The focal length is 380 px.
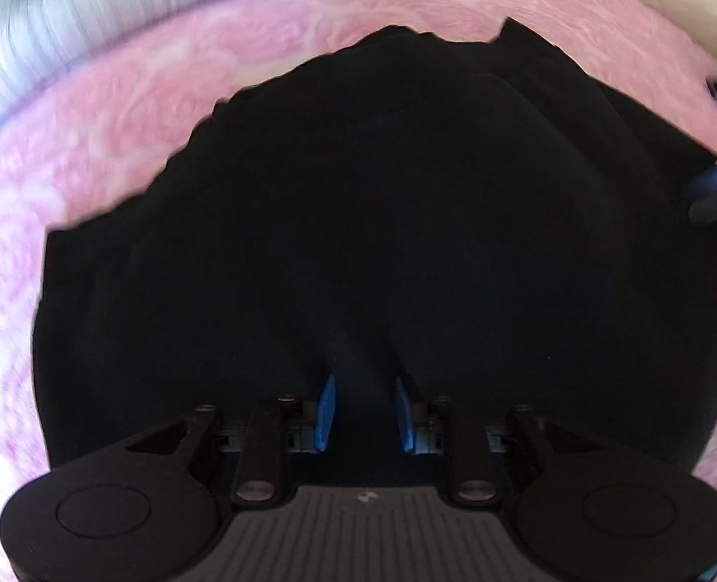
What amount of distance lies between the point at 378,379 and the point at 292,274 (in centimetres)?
5.4

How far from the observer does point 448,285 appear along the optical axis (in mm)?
152

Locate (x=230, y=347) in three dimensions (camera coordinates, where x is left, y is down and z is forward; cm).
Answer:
(5.0, 2.2, 14.0)

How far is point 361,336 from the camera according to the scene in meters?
0.145

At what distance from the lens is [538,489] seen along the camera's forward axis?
5.4 cm

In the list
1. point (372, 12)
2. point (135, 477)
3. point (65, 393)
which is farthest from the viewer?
point (372, 12)

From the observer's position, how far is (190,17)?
0.300 meters

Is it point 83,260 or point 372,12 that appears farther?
point 372,12

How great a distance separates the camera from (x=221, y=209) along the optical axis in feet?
0.524

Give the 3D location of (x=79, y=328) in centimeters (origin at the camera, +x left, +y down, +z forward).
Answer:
(13.4, 1.7, 14.3)

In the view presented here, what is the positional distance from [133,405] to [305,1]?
0.401 meters

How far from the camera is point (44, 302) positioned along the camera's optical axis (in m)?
0.148

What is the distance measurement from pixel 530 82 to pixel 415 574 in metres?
0.293

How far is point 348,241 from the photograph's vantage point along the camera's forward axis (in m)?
0.157

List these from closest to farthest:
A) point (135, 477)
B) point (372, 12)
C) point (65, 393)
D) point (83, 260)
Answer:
1. point (135, 477)
2. point (65, 393)
3. point (83, 260)
4. point (372, 12)

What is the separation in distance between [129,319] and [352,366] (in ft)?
0.326

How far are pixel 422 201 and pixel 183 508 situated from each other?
0.150m

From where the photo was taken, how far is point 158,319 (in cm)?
14.2

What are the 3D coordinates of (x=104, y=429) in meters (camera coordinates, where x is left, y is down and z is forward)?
(0.109, 0.058, 0.125)

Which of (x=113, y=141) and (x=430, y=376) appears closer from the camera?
(x=430, y=376)

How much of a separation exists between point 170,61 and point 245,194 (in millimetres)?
224

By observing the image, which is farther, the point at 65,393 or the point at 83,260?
the point at 83,260

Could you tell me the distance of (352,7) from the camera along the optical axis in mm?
305
